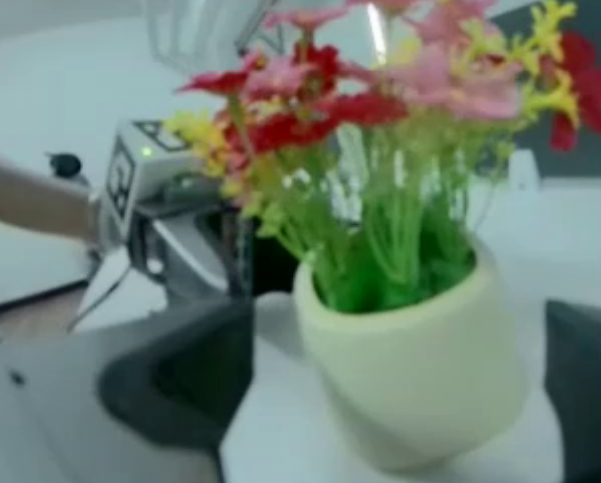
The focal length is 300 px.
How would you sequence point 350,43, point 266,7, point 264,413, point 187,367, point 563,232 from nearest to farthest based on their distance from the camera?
point 187,367, point 264,413, point 563,232, point 350,43, point 266,7

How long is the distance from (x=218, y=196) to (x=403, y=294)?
6.30 inches

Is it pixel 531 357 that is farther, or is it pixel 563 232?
pixel 563 232

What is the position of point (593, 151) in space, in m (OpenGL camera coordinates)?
(0.346, 0.090, -0.242)

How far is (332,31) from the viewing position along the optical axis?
3.485ft

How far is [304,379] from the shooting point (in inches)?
8.94

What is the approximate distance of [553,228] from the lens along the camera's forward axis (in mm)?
252

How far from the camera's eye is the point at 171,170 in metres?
0.21

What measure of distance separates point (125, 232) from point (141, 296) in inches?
11.84

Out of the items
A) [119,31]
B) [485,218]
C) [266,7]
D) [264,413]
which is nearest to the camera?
[264,413]

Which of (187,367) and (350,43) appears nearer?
(187,367)

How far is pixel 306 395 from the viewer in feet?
0.69

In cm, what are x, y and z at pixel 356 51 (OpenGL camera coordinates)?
(18.1, 70.2, -97.2)

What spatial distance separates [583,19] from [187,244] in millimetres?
436

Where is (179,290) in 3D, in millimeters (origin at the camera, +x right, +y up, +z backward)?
(-70, -30, -186)

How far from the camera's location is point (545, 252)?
0.23m

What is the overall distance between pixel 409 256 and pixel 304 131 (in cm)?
5.6

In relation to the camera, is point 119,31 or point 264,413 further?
point 119,31

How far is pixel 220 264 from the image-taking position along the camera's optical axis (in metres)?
0.17

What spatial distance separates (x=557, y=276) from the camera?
20.1cm

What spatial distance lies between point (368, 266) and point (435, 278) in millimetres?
26

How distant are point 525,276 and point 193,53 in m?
3.27

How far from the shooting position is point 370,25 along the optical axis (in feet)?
2.78
